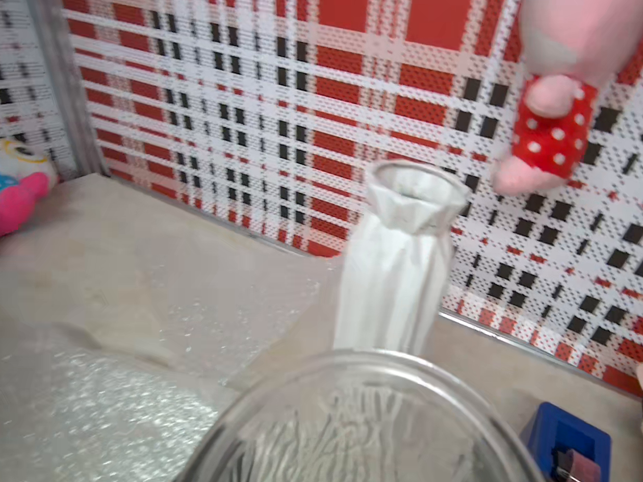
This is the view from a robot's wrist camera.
depth to the spot at <168, 433>: 33.1 centimeters
the spot at <455, 134> distance to camera: 43.2 centimeters
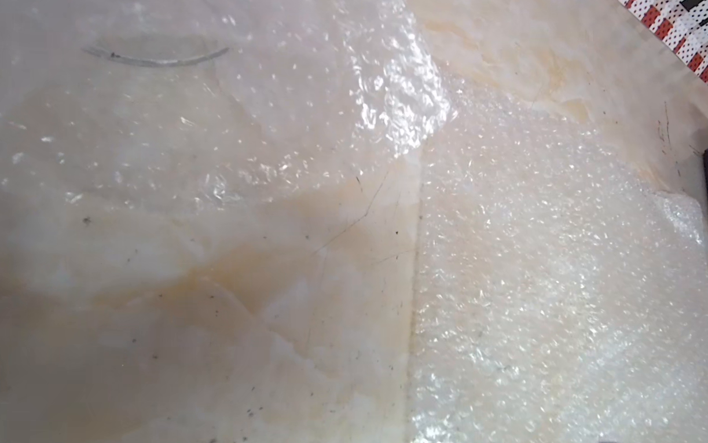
depth to the spot at <460, 17>: 28.5 centimeters
the spot at <287, 210> distance to camera: 18.6 centimeters
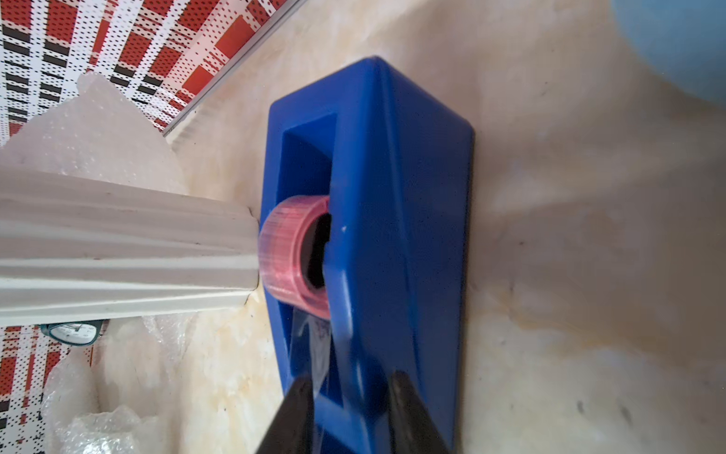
depth to the spot at <598, 136>: 10.9 centimeters
the spot at <567, 133> distance to camera: 11.4 centimeters
